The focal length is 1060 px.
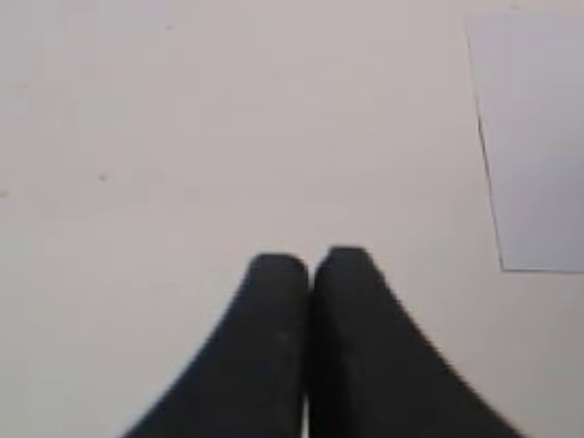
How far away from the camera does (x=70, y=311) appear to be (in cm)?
43.3

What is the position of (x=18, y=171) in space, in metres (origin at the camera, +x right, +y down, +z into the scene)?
(-0.131, -0.023, 0.509)

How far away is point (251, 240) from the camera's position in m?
0.457

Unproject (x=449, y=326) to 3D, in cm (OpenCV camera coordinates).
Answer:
(6.0, 4.0, 41.1)

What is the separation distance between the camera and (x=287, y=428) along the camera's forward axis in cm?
8.1

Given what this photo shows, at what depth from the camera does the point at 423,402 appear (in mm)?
86

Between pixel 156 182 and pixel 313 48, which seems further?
pixel 313 48

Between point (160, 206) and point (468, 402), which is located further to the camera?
point (160, 206)

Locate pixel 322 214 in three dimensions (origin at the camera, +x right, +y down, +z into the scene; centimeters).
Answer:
(1.3, -0.2, 46.8)

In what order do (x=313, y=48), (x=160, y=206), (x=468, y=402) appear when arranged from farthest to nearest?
(x=313, y=48), (x=160, y=206), (x=468, y=402)

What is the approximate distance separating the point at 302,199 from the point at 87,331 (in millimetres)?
113

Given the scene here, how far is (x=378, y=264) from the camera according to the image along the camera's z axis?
0.439m

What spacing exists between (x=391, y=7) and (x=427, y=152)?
149 millimetres

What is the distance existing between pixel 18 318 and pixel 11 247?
1.78 inches

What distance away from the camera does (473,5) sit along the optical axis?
0.607 meters

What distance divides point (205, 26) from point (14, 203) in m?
0.177

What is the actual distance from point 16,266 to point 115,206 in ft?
0.170

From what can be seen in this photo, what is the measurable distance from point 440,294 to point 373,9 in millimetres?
242

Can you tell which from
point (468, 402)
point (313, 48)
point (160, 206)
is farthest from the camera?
point (313, 48)

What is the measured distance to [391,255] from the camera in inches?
17.47

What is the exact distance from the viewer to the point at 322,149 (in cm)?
50.5

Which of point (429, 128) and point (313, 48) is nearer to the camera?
point (429, 128)

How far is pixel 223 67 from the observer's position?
1.875 ft
